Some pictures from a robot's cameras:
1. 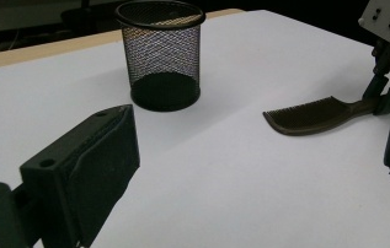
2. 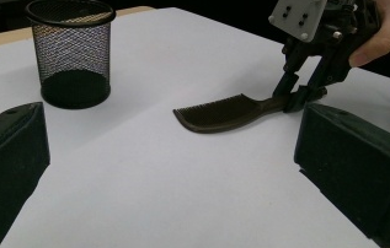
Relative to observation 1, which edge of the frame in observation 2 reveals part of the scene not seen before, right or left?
Right.
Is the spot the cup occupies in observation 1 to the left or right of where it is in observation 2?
Right.
